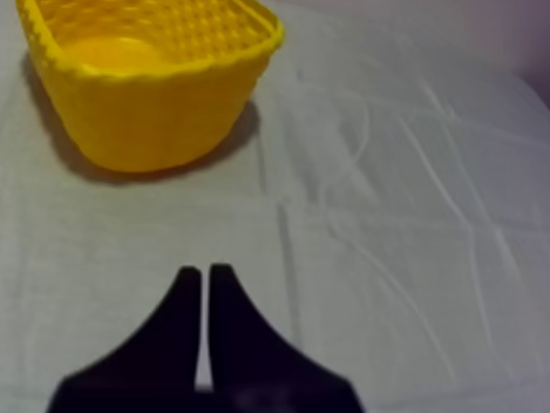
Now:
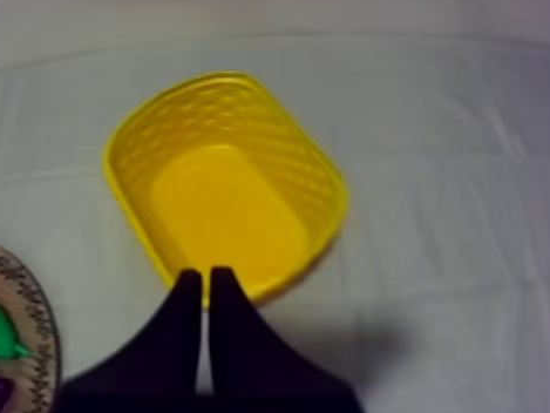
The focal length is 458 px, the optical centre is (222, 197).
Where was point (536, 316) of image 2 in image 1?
[498, 258]
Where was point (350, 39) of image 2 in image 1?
[279, 6]
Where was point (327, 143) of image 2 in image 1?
hidden
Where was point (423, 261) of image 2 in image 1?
[360, 176]
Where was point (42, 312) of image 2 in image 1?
out of view
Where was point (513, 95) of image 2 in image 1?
[440, 78]
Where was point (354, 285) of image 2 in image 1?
[277, 182]
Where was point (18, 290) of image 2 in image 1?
out of view
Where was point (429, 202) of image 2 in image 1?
[361, 129]
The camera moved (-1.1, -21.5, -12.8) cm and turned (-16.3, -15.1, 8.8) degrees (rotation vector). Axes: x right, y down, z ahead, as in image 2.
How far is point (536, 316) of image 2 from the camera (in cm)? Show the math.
Match in image 1: (498, 258)
Lens distortion: too large to triangulate
Estimated depth ≈ 40.8 cm
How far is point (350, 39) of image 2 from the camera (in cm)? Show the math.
Match in image 1: (279, 6)
Lens distortion: too large to triangulate
Estimated depth ≈ 58.1 cm
